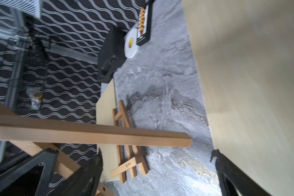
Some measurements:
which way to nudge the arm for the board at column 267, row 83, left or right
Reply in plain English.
In the photo, the board at column 267, row 83 is found to the right of the gripper.
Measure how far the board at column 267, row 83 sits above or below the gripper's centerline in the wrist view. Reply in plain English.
In the wrist camera image, the vertical offset of the board at column 267, row 83 from the gripper's pointing line is 2.3 centimetres up.
